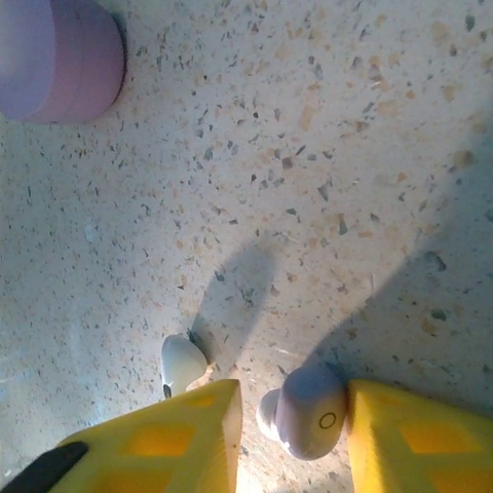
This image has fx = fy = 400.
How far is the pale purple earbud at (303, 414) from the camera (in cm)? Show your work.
Real size ≈ 2.0 cm
Endpoints: (281, 444), (336, 371)
Apparent size = sqrt((336 - 281)^2 + (444 - 371)^2) = 91 px
Distance = focal length * real size / apparent size = 400 * 2.0 / 91 = 8.8 cm
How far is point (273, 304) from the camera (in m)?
0.11
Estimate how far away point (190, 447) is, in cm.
6.3
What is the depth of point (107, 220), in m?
0.16
